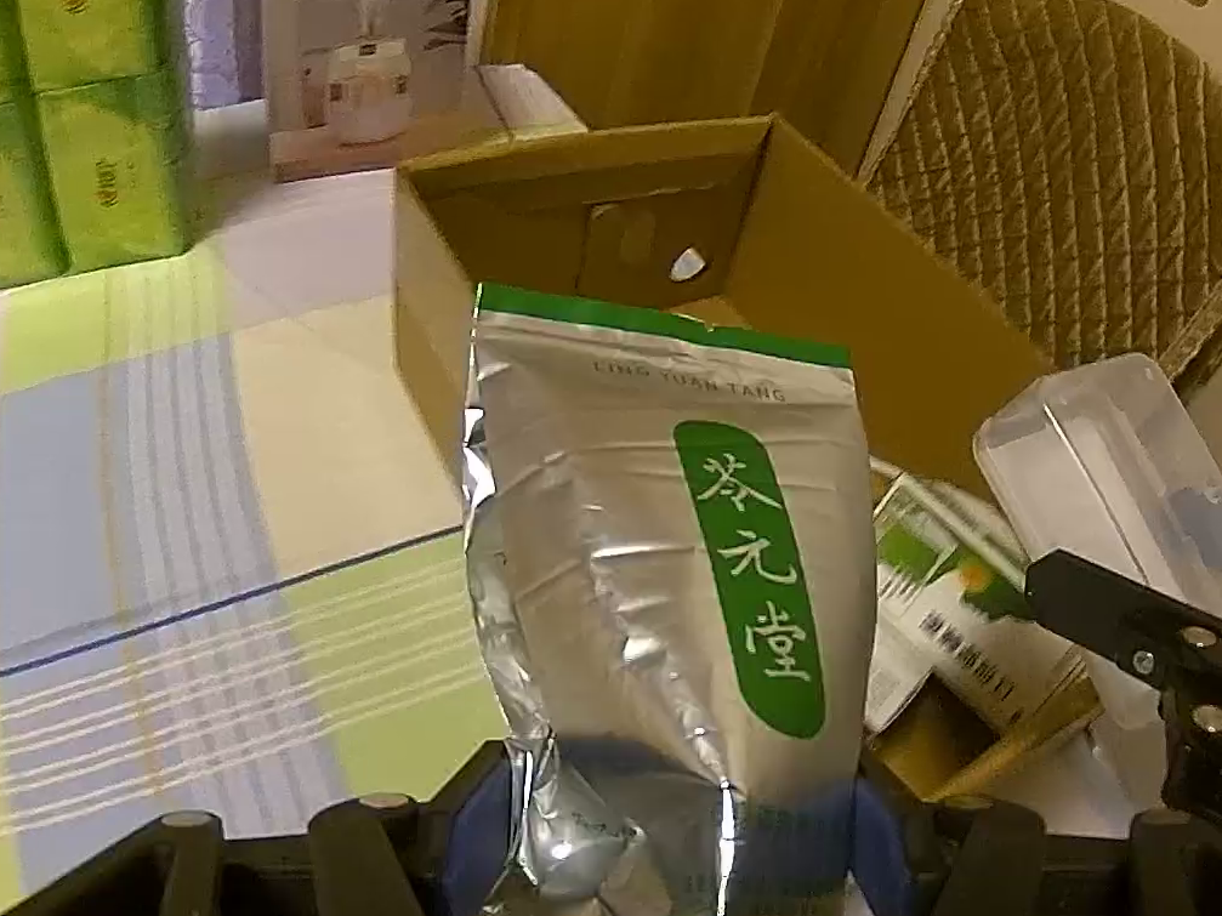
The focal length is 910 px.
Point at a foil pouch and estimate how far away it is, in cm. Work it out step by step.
Location: (668, 533)
Edge pixels: (482, 651), (867, 660)
Apparent span = sqrt((867 - 482)^2 + (660 - 651)^2) = 385 px
True span: about 5.7 cm
Depth = focal length * true span / apparent span = 910 * 5.7 / 385 = 13.5 cm
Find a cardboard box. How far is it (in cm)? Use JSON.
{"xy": [721, 221], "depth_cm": 49.2}
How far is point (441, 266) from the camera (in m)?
0.331
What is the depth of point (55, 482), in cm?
36.9
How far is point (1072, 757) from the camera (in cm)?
39.3
